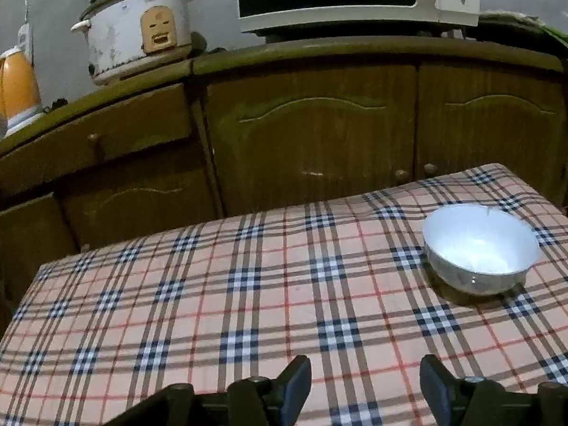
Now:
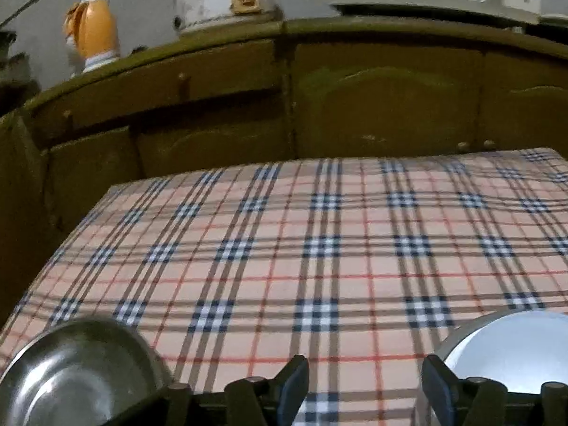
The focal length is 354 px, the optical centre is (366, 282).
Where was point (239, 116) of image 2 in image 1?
[159, 169]
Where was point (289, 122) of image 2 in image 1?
[211, 170]
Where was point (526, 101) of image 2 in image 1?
[469, 114]
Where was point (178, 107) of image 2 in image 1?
[98, 167]
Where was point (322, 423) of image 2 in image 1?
out of view
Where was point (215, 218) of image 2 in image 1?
[133, 309]
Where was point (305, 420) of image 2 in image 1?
out of view
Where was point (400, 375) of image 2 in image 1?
out of view
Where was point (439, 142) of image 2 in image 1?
[375, 172]
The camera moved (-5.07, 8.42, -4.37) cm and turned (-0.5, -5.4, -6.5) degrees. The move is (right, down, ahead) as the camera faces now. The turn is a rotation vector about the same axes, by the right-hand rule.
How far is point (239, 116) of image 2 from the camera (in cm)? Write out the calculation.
Same point in image 1: (159, 169)
Lens distortion: too large to triangulate
Depth by eye: about 64.0 cm
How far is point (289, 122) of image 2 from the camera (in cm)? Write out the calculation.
Same point in image 1: (211, 170)
Lens distortion: too large to triangulate
Depth by eye: about 65.9 cm
